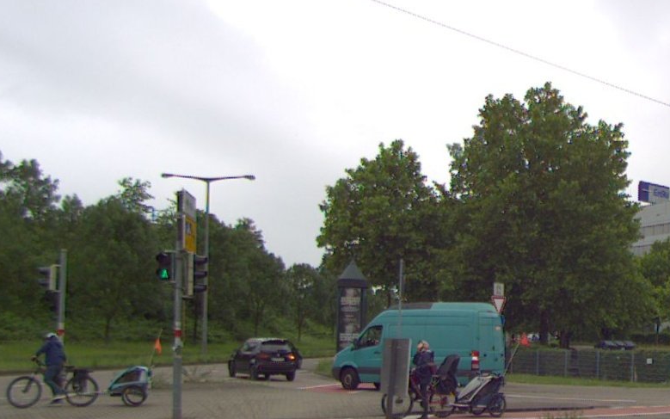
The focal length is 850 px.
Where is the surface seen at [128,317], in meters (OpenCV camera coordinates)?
(-17.48, 9.36, 79.74)

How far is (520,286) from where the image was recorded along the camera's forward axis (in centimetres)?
4811

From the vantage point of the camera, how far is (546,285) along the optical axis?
144 feet

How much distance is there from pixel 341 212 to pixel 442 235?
6.01 meters

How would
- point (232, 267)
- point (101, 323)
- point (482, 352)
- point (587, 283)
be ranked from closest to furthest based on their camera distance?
point (482, 352)
point (587, 283)
point (101, 323)
point (232, 267)

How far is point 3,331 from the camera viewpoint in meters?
61.6

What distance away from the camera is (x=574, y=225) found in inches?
1754

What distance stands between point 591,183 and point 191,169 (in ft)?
73.0

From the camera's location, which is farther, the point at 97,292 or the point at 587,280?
the point at 97,292

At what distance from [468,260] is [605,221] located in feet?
27.1

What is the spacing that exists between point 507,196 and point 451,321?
22.3 metres

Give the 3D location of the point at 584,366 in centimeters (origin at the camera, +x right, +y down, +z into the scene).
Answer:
(1145, 684, 3760)

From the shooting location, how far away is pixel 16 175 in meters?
69.1

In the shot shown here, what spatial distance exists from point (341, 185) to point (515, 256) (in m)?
11.2

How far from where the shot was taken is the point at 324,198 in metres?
52.3

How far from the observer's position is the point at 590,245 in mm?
43402

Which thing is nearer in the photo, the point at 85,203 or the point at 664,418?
the point at 664,418

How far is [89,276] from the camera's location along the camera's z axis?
66.0 meters

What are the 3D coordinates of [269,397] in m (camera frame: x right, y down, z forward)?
(-1.55, 4.39, 21.07)

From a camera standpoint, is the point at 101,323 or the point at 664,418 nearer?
the point at 664,418

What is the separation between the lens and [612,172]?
44911mm

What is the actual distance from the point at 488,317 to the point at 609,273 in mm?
21884

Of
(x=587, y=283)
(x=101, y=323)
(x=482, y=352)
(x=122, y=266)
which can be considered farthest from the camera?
(x=101, y=323)
